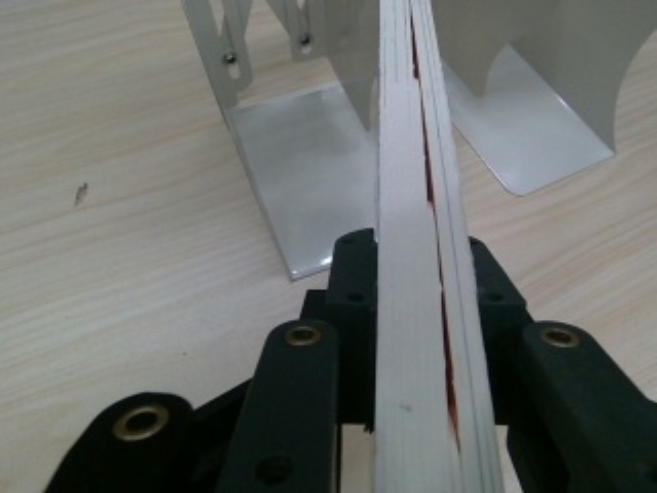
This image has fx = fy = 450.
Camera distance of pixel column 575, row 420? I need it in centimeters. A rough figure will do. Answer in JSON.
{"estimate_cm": 5}
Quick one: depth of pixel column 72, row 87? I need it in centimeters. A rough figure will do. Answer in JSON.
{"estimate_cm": 33}
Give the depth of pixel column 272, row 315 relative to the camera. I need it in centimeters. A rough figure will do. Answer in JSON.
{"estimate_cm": 24}
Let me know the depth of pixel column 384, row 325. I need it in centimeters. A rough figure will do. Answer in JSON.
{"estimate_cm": 7}
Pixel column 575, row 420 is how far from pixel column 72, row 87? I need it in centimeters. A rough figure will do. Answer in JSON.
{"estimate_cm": 37}
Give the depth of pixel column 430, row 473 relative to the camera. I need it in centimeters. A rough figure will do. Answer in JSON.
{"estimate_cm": 6}
